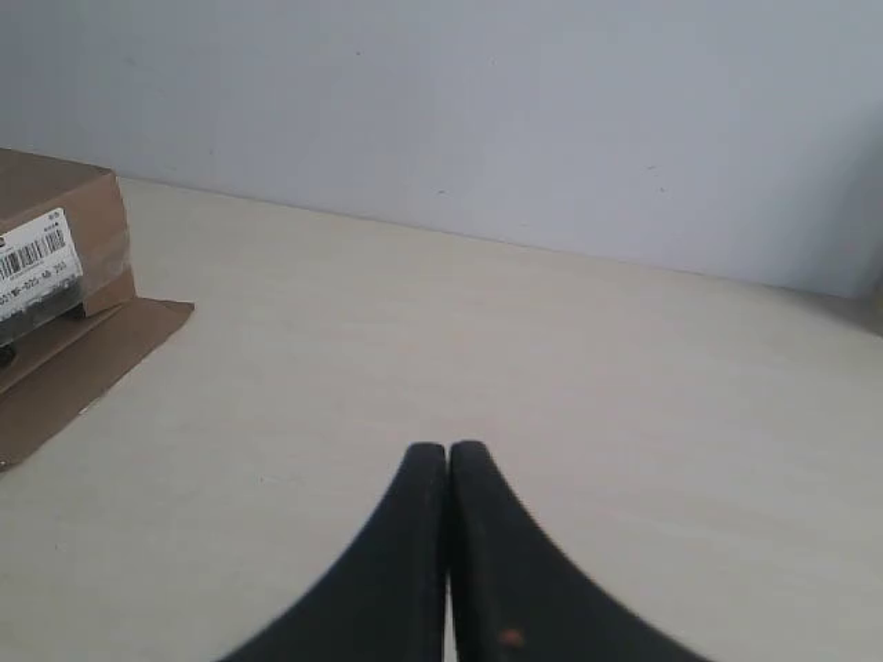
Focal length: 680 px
How much farther forward along the gripper's axis is the box at pixel column 55, row 228 than the fingertips (millimetres)? A rough figure will do.
=> 294
Is the box at pixel column 55, row 228 left or right of the gripper, and by how much (millimetres)? A rough figure will do. Positive means right.
=> -223
